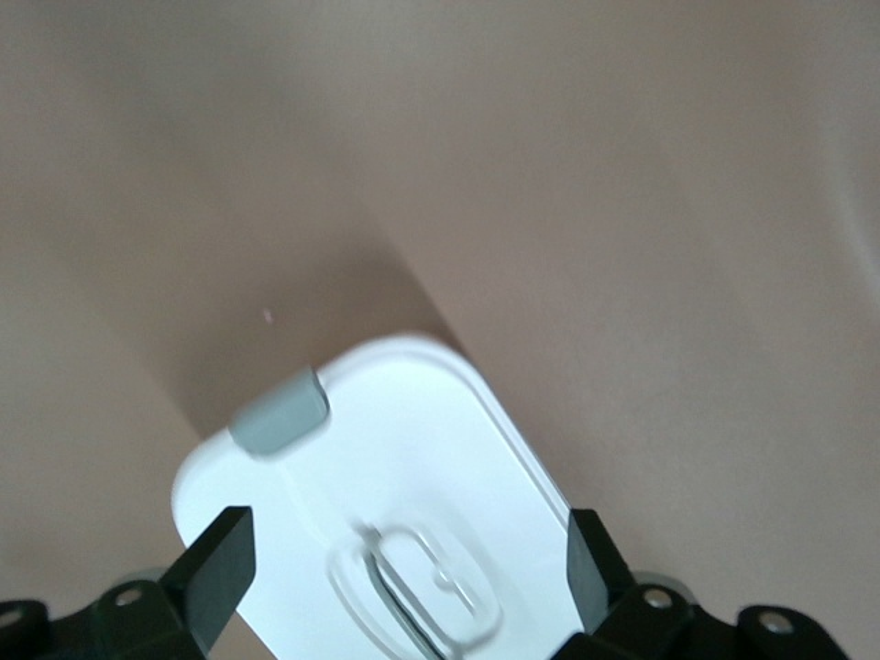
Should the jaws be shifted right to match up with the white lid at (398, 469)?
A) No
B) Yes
A
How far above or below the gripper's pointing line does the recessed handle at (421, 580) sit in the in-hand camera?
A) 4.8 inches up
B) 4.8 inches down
B
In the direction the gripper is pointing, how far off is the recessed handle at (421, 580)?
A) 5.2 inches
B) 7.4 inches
B
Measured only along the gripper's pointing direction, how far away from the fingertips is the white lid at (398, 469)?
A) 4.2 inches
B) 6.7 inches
B
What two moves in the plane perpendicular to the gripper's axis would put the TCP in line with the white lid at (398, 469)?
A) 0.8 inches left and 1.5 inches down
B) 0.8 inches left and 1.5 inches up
A
